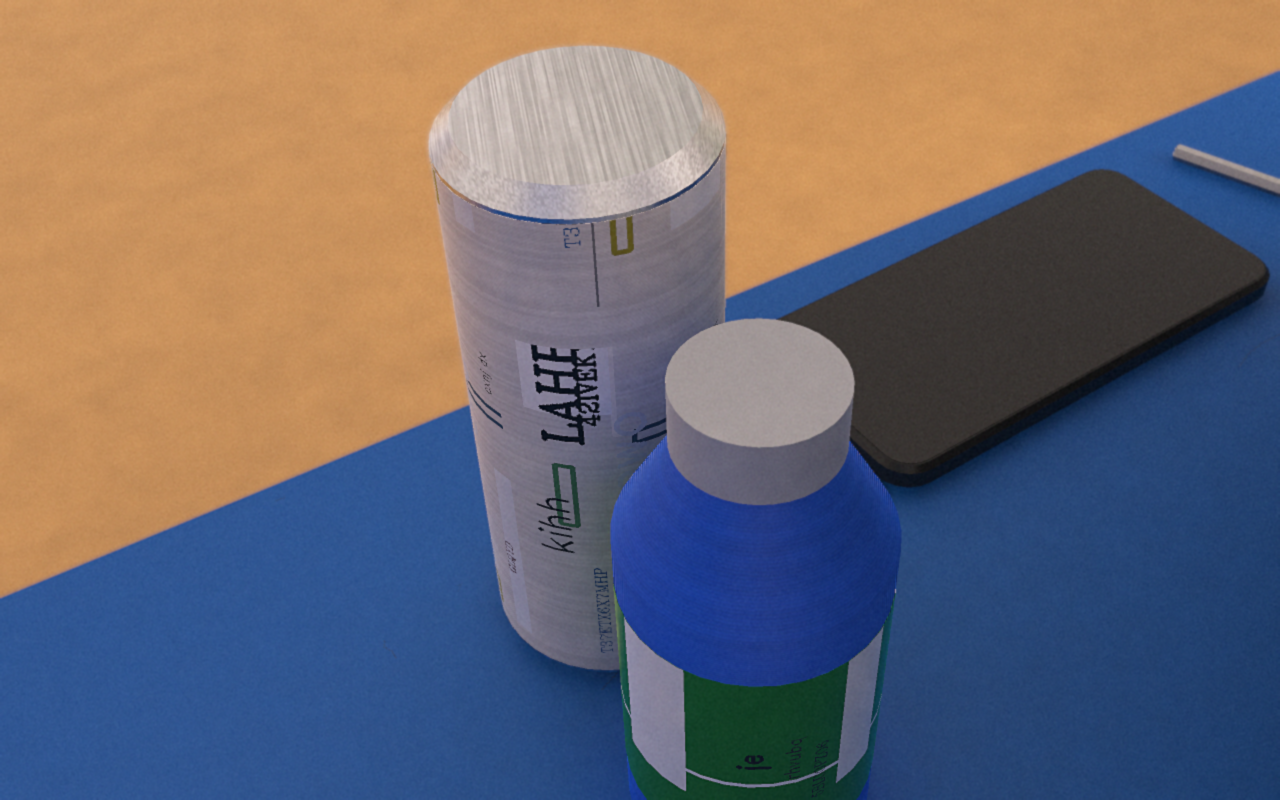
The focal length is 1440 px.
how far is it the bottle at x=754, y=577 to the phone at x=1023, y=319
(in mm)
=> 197 millimeters.
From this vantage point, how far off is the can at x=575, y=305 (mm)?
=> 250 millimeters.
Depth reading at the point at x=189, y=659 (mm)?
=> 336 millimeters.
